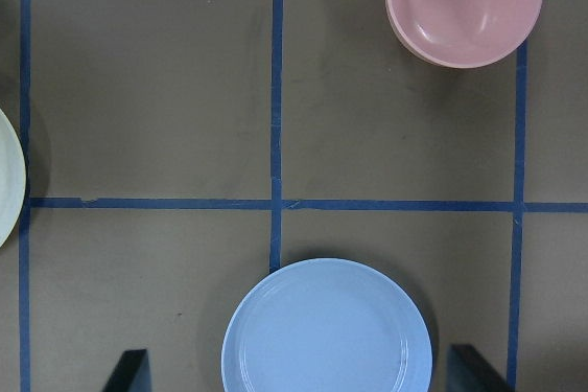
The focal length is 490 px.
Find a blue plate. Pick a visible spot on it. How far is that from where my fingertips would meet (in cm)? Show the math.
Where the fingertips would meet: pixel (294, 358), depth ≈ 16.0 cm
Blue plate: pixel (327, 347), depth ≈ 48.0 cm
Forward = object depth − fingertip depth = 48.0 − 16.0 = 32.0 cm
Right of the fingertips ≈ 5.6 cm
Down from the fingertips ≈ 10.5 cm
Distance = √(forward² + right² + down²) = √(32.0² + 5.6² + 10.5²) = 34.1 cm
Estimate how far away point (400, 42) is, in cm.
47.2
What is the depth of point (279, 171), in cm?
47.6
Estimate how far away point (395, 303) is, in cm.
46.8
